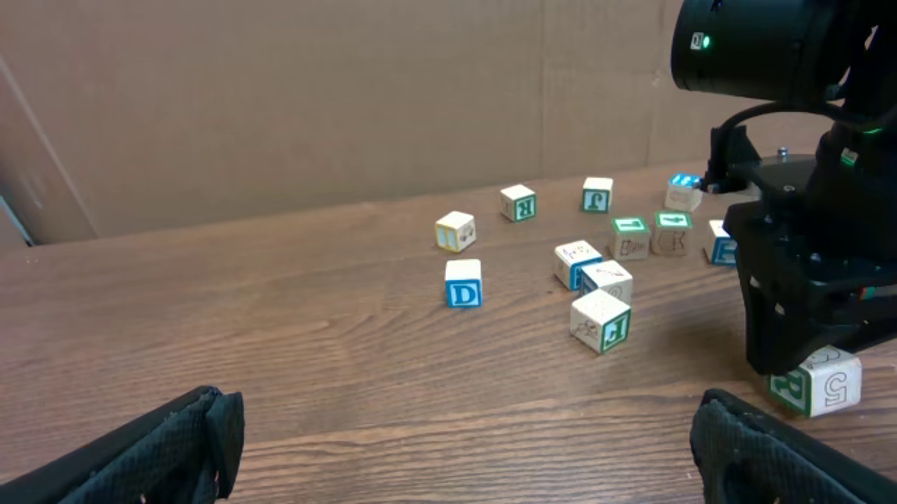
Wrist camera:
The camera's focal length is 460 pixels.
If the animal-picture cube near (578,254) and the letter cube near (817,389) are sorted by x with reverse=False, which ends up last, the animal-picture cube near (578,254) or the letter cube near (817,389)?

the letter cube

Making a two-panel strip of the blue-faced cube near (463,270) and the letter cube near (817,389) arranged as they are in the photo, which panel goes on the right, the blue-faced cube near (463,270) or the letter cube near (817,389)?

the letter cube

A rangefinder aimed at the letter cube near (817,389) accidentally measured the blue-faced cube near (463,270) instead. Is the resulting reading for the letter cube near (817,389) too low or too high?

too high

To drag a selection box from the center of the animal-picture cube near (578,254) to the center of the letter cube near (817,389) in top-origin pixel coordinates, would the y displacement be negative or positive?

positive

From the wrist camera's view, which side of the animal-picture cube near (578,254) faces away from the gripper: left or right?

right

